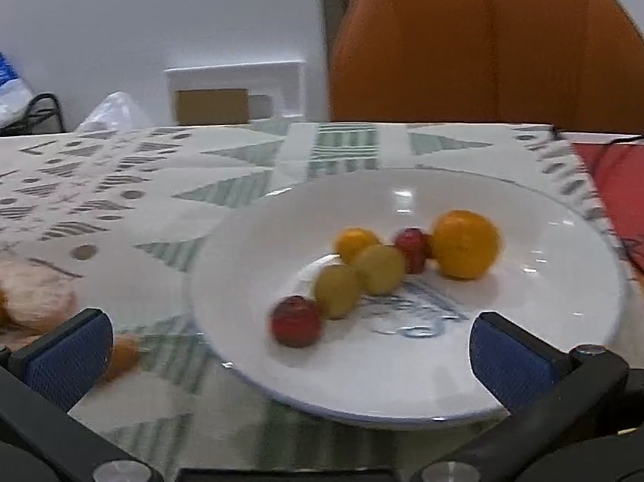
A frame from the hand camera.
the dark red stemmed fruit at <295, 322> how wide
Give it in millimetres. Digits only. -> 24
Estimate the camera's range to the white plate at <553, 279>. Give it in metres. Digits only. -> 0.255
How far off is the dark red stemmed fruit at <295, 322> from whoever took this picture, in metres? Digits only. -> 0.245
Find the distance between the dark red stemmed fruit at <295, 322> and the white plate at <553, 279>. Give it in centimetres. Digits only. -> 13.1
